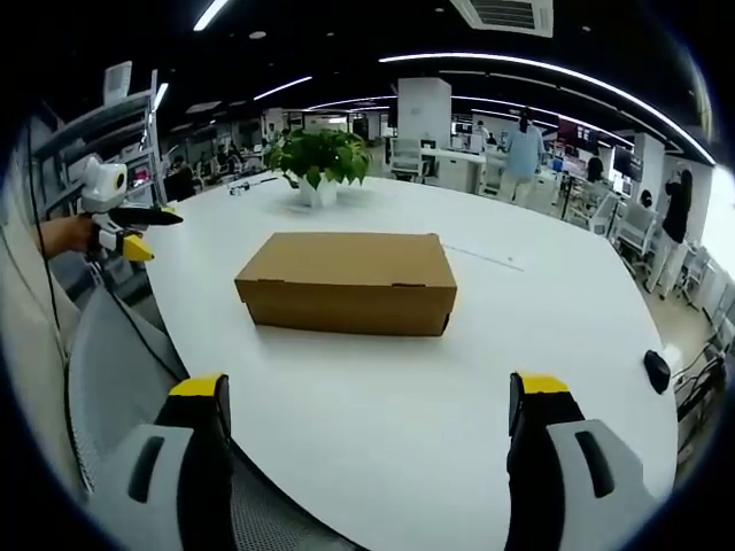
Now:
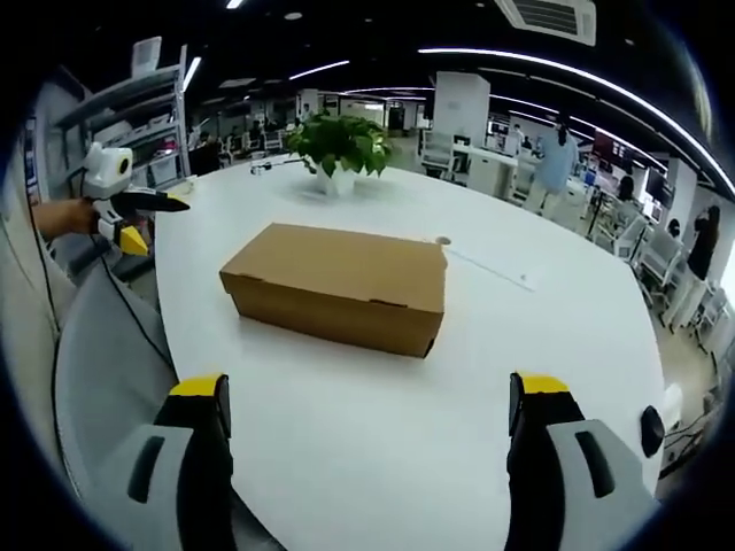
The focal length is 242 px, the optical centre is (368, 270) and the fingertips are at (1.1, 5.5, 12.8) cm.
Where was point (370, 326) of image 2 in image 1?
[390, 311]
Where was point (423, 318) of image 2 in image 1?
[439, 294]
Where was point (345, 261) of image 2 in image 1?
[357, 256]
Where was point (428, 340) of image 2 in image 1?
[444, 317]
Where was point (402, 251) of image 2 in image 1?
[405, 244]
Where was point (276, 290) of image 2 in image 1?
[295, 291]
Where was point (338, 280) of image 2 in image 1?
[356, 273]
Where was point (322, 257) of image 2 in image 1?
[334, 256]
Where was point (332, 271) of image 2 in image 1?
[348, 266]
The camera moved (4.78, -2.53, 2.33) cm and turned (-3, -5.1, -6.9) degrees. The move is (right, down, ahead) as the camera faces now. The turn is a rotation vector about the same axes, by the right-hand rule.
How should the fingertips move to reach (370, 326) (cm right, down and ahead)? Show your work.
In image 1: (390, 311)
Lens distortion: small
With the camera's turn undone = (390, 311) rotated by (3, 5.1, 6.9) degrees = (407, 302)
Disparity in x = 407 - 370 = 37 px
Pixels from centre = 407 - 368 = 39 px
Depth = (focal length · move right - pixels from centre · move ahead) / disparity = (242 · 4.78 - 39 · 2.33) / 37 = (1156.76 - 90.87) / 37 = 1065.89 / 37 = 28.8 cm
Right of the camera = (x - centre x) · depth / focal length = (370 - 368) · 28.8 / 242 = 0.2 cm
Down from the camera = (y - centre y) · depth / focal length = (326 - 270) · 28.8 / 242 = 6.7 cm
Offset = (right, down, depth) - fingertips = (0.2, 6.7, 28.8) - (1.1, 5.5, 12.8) = (-0.9, 1.2, 16.0) cm
Between the fingers? no
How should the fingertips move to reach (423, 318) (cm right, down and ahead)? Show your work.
In image 1: (439, 294)
Lens distortion: small
With the camera's turn undone = (439, 294) rotated by (3, 5.1, 6.9) degrees = (460, 292)
Disparity in x = 460 - 423 = 37 px
Pixels from centre = 460 - 368 = 92 px
Depth = (focal length · move right - pixels from centre · move ahead) / disparity = (242 · 4.78 - 92 · 2.33) / 37 = (1156.76 - 214.36) / 37 = 942.4 / 37 = 25.5 cm
Right of the camera = (x - centre x) · depth / focal length = (423 - 368) · 25.5 / 242 = 5.8 cm
Down from the camera = (y - centre y) · depth / focal length = (318 - 270) · 25.5 / 242 = 5.1 cm
Offset = (right, down, depth) - fingertips = (5.8, 5.1, 25.5) - (1.1, 5.5, 12.8) = (4.7, -0.4, 12.7) cm
Between the fingers? no
